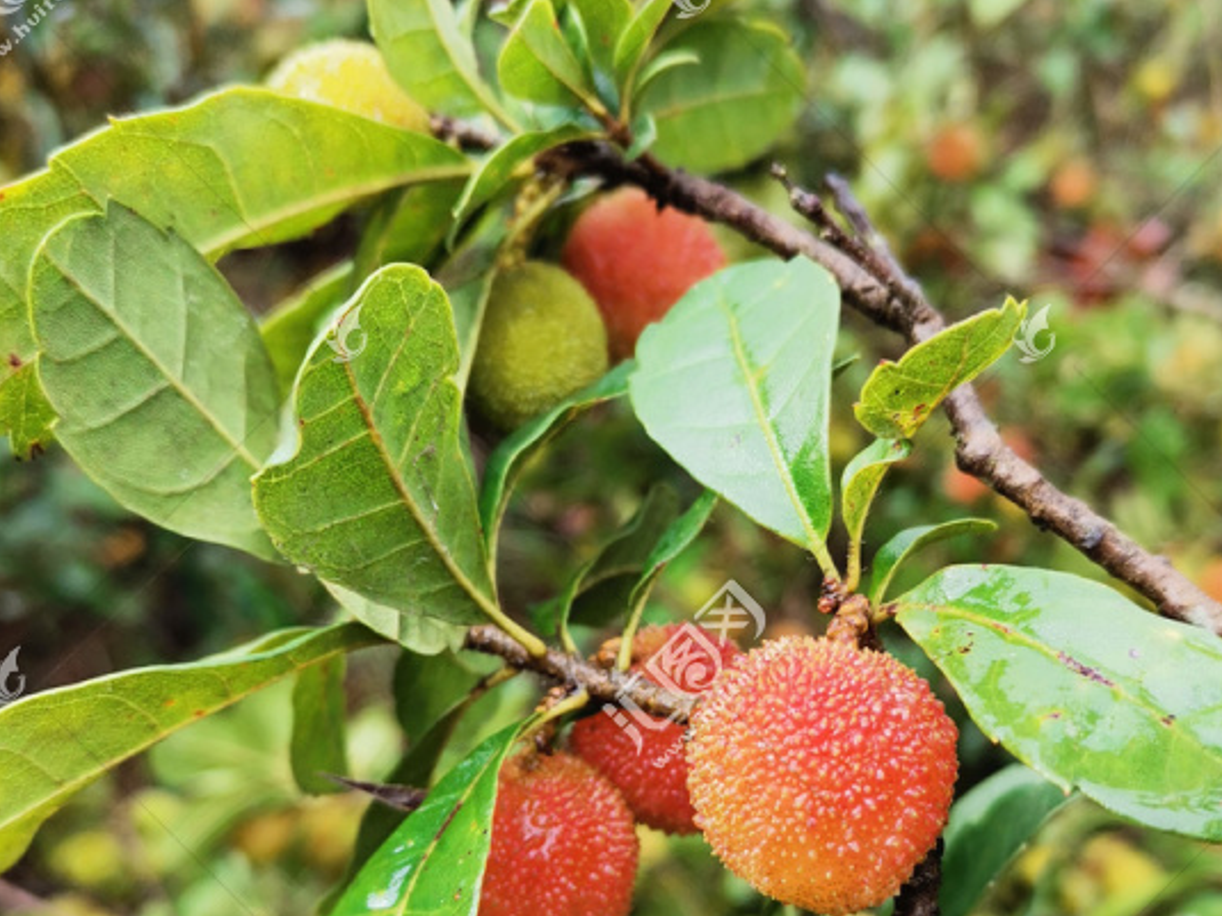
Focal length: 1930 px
distance from the green leaf at pixel column 174, row 190 to the orange bayberry fruit at pixel column 821, row 773 is roughly 0.066 m
The orange bayberry fruit at pixel column 821, row 773 lies at roughly 0.128 m from the camera.
Measured in 3D, the distance from the spot at column 732, row 419 to the spot at column 748, row 67 is 0.057 m.
From the look of it, the green leaf at pixel column 174, row 190 is 0.145 m from the camera.
As for the spot at column 748, row 67 and the spot at column 732, row 419, the farther away is the spot at column 748, row 67.
The spot at column 1026, row 597 sits 0.130 m from the camera.
The z-distance from the camera to the spot at column 1120, row 706 is 0.123 m.
